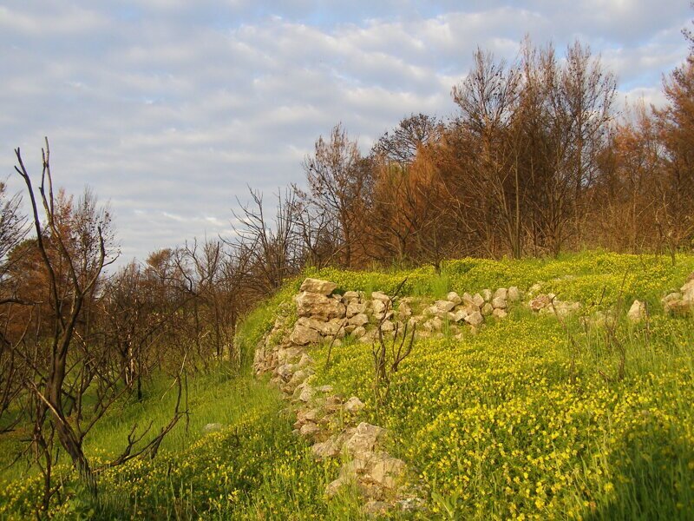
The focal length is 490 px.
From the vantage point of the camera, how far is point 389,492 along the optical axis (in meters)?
3.50

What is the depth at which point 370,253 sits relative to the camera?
1669 cm

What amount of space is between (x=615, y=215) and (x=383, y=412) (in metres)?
11.9

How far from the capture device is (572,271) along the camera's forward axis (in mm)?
9320

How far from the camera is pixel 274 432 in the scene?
5176 mm

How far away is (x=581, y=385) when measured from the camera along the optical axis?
166 inches

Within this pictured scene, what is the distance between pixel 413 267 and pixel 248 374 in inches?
197

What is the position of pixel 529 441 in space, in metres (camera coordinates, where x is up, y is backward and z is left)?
(-1.25, -3.40, -1.26)

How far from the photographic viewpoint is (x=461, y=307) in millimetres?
8484

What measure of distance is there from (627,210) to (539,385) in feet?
37.2

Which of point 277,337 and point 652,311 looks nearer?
point 652,311

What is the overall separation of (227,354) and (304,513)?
28.4 ft

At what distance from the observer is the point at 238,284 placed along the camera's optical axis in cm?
1427

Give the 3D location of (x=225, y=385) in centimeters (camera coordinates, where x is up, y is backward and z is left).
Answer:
(-236, -934, 229)

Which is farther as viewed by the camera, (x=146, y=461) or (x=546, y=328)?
(x=546, y=328)

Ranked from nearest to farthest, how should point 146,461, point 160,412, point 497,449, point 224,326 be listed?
point 497,449, point 146,461, point 160,412, point 224,326

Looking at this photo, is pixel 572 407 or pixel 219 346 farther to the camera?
pixel 219 346

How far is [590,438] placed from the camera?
3.20 metres

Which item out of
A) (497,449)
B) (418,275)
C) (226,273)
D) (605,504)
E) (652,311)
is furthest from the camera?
(226,273)

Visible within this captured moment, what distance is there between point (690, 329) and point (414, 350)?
3067 mm

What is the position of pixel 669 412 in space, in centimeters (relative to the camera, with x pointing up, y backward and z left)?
(-96, -310, -202)

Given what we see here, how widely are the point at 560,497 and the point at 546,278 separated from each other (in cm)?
685

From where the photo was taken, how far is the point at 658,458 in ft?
8.83
